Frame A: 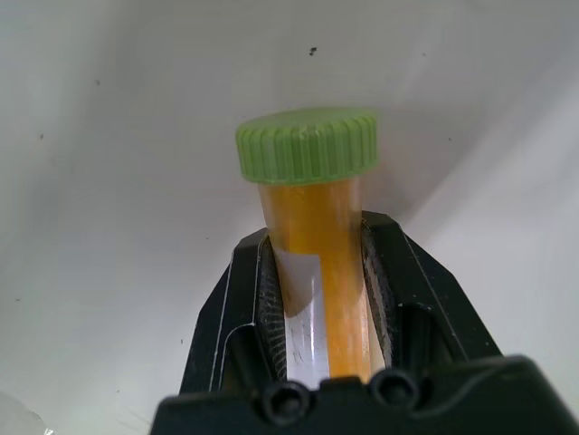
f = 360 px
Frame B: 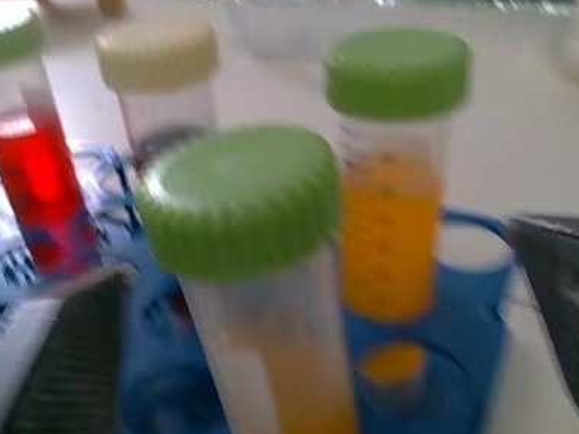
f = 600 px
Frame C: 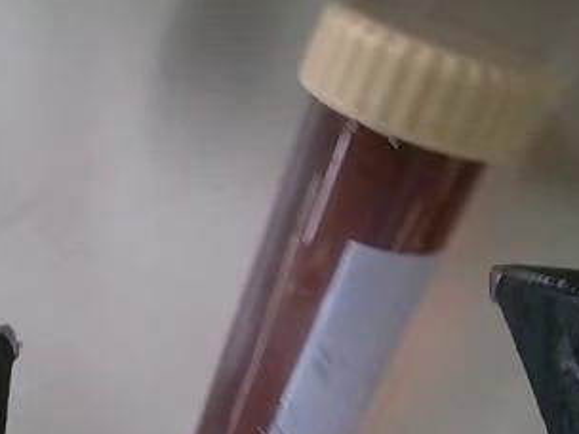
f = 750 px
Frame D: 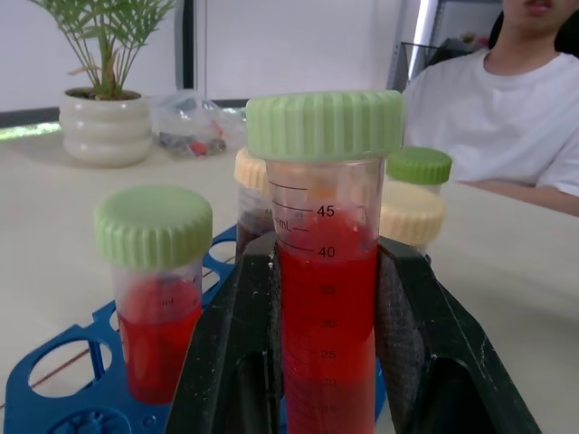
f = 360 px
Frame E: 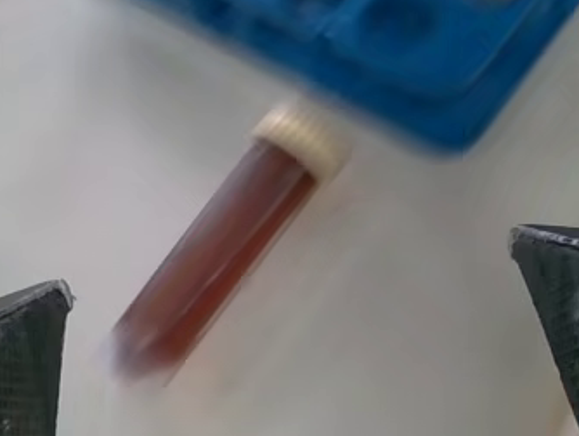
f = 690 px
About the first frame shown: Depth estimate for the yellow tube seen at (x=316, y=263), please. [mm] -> 87
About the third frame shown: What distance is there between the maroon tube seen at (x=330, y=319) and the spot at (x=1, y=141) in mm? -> 101
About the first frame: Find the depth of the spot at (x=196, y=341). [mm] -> 65
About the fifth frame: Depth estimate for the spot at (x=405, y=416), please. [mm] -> 225
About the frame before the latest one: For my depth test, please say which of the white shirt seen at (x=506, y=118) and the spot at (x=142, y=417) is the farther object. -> white shirt seen at (x=506, y=118)
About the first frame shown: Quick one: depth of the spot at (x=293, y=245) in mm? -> 86
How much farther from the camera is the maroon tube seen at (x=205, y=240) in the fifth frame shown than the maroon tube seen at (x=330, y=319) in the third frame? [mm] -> 122
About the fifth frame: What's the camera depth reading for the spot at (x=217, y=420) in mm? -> 229
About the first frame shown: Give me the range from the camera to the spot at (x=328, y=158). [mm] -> 75
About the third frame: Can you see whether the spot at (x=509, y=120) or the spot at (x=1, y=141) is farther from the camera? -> spot at (x=1, y=141)
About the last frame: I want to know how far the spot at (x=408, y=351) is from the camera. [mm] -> 233
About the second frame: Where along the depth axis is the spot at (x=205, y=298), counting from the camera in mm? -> 102
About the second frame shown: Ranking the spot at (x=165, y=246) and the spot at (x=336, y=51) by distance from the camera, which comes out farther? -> spot at (x=336, y=51)
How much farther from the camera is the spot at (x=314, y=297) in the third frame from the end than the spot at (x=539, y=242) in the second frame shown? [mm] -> 23
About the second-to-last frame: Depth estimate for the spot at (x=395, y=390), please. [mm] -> 71
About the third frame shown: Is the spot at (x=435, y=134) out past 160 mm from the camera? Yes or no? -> no
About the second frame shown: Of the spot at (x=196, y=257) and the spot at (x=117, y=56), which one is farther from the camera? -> spot at (x=117, y=56)
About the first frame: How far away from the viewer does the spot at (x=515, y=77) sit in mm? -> 86
